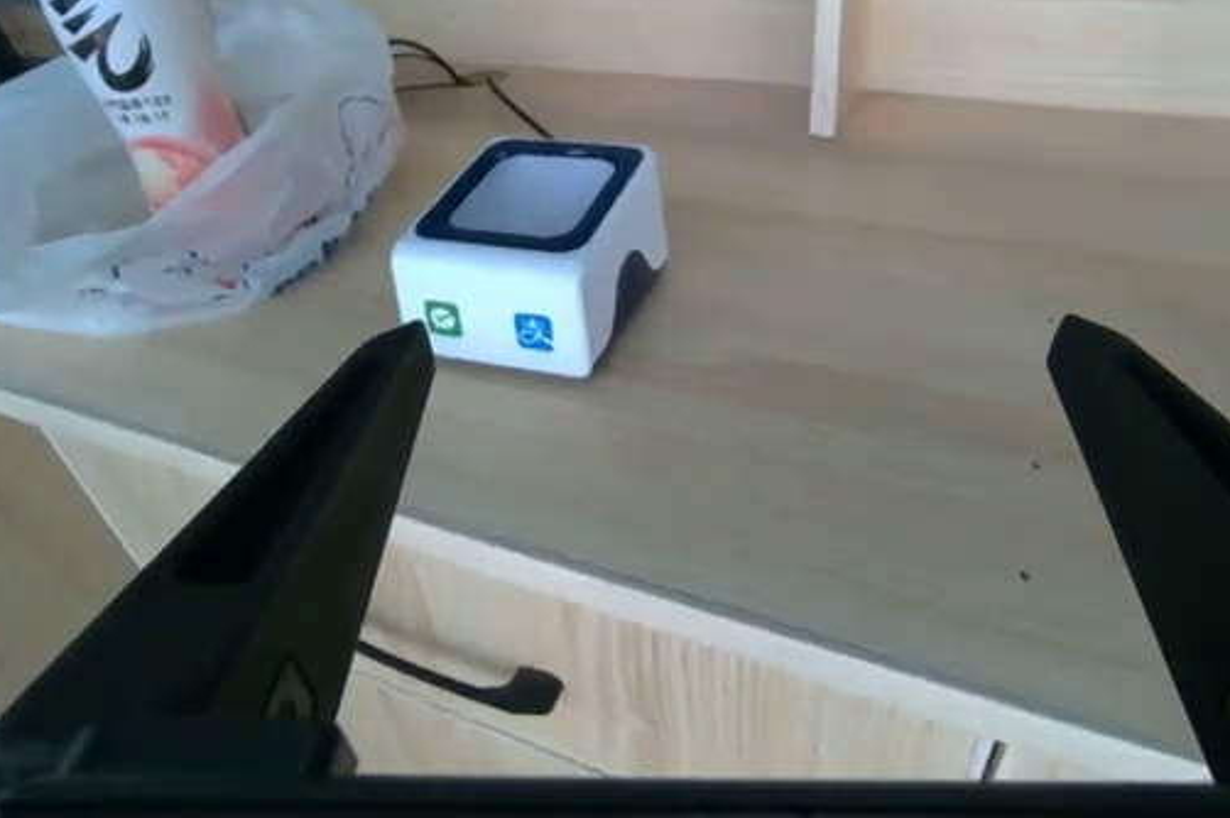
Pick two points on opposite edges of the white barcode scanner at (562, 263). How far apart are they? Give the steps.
Physical span ~ 10.6 cm
Endpoints: (443, 193), (637, 308)
Apparent span = sqrt((637 - 443)**2 + (308 - 193)**2) = 226 px
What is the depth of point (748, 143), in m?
0.568
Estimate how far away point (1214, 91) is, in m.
0.546
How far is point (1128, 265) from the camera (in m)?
0.414
